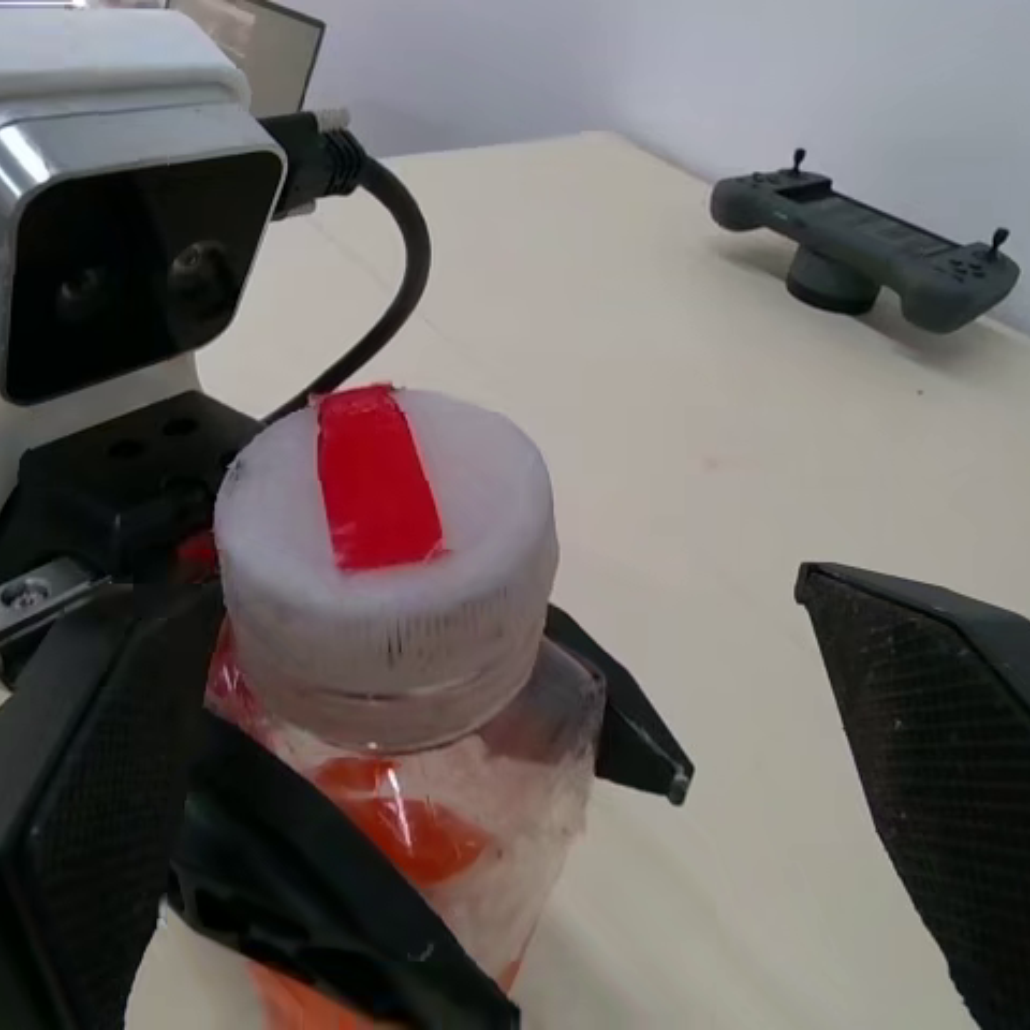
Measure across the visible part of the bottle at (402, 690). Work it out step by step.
Physical span ≈ 4.3 cm
Edge pixels: (313, 784), (554, 534)
Span in the image = √((554 − 313)² + (784 − 534)²) = 347 px
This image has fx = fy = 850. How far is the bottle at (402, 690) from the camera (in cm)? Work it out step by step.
Distance from the camera = focal length × physical span / span in the image = 850 × 4.3 / 347 = 10.5 cm
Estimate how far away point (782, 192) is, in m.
0.60
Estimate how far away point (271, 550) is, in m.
0.09
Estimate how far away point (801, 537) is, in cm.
39.9
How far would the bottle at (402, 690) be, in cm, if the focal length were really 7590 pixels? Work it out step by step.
Distance from the camera = focal length × physical span / span in the image = 7590 × 4.3 / 347 = 94.1 cm
